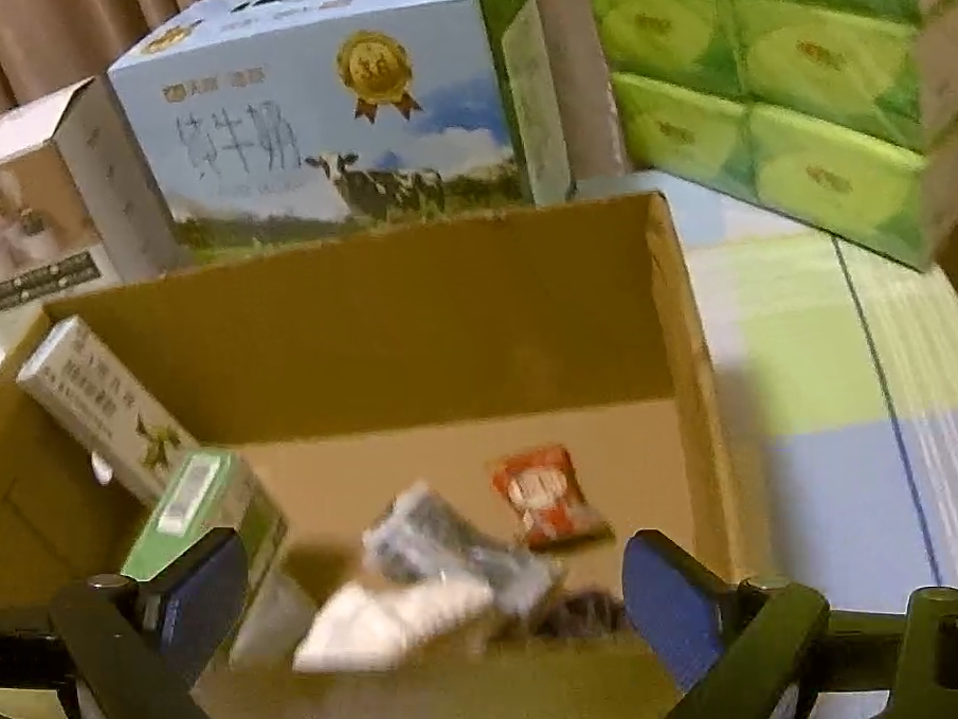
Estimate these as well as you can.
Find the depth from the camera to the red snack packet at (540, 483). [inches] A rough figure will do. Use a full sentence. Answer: The red snack packet at (540, 483) lies at roughly 15in from the camera.
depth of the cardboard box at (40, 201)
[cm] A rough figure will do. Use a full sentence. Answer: From where the picture was taken, the cardboard box at (40, 201) is about 50cm away.
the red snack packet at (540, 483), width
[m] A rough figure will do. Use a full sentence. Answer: A gripper closing on the red snack packet at (540, 483) needs an opening of about 0.03m.
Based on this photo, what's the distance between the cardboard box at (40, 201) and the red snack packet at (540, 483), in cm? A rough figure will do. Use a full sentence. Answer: The distance from the cardboard box at (40, 201) to the red snack packet at (540, 483) is 39cm.
